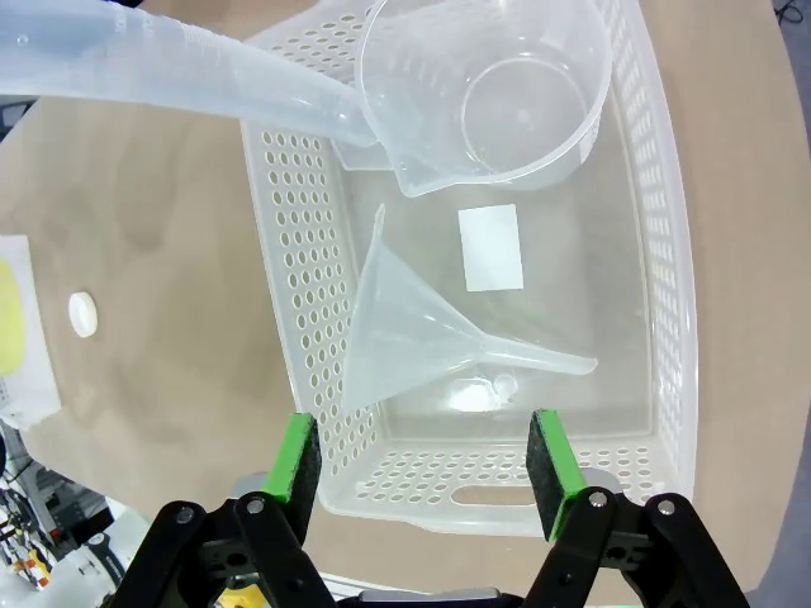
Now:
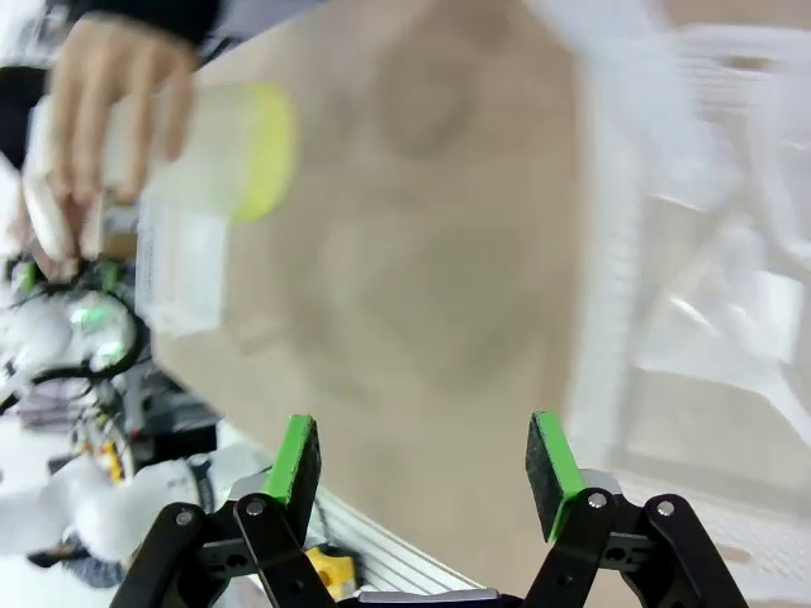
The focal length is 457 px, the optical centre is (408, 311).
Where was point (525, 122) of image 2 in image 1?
[223, 140]
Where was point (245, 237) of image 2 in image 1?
[51, 318]
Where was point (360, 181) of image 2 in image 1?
[115, 239]
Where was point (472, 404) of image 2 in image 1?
[260, 416]
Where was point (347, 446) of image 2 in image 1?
[189, 485]
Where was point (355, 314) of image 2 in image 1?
[148, 363]
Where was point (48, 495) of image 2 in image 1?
out of view
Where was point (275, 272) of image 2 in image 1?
[81, 344]
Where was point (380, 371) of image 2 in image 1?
[184, 409]
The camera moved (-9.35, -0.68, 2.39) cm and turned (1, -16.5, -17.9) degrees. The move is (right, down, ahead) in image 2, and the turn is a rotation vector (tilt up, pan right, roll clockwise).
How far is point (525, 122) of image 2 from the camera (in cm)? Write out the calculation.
Same point in image 1: (223, 140)
Lens distortion: too large to triangulate
Depth by eye ~ 32.9 cm
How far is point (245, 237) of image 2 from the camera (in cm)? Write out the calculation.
Same point in image 1: (51, 318)
Lens distortion: too large to triangulate
Depth by eye ~ 59.5 cm
